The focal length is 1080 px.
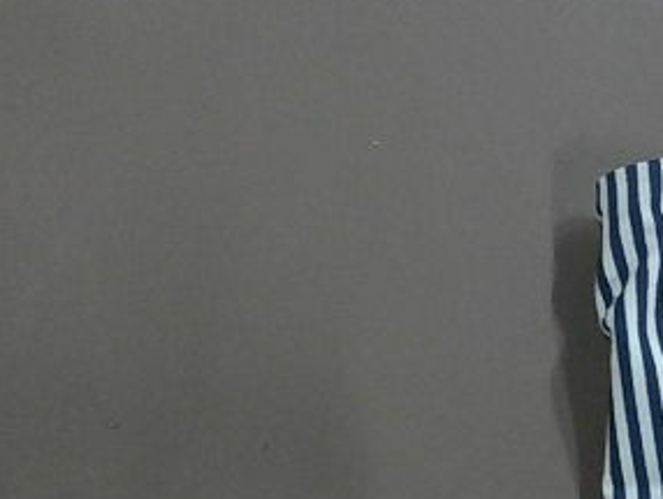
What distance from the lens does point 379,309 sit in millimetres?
290

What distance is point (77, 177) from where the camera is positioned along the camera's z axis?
0.985 feet

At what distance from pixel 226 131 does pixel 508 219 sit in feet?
0.270

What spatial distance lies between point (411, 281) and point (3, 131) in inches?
4.59

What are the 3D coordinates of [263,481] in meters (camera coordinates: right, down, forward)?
(-0.017, 0.058, 0.272)

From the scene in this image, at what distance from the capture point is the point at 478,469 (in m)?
0.275

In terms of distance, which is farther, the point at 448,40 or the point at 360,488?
the point at 448,40

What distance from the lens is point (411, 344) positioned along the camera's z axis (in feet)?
0.940

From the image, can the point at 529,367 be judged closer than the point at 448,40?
Yes

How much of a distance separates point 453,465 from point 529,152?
3.72 inches

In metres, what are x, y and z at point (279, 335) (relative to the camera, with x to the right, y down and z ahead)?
(-0.013, 0.023, 0.286)

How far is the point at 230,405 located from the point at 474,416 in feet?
0.207

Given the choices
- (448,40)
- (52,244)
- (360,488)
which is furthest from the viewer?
(448,40)

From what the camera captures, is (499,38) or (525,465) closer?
(525,465)

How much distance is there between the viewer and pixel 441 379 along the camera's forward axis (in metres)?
0.283

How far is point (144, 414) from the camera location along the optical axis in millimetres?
277

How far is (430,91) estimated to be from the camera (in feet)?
1.032

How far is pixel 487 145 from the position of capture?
309mm

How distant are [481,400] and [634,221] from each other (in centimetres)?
6.5

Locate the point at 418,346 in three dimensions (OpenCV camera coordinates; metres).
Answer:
(0.023, 0.026, 0.286)

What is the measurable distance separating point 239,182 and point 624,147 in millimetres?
112

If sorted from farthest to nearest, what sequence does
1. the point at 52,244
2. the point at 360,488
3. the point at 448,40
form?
1. the point at 448,40
2. the point at 52,244
3. the point at 360,488

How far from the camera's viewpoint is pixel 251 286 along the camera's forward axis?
0.953 feet
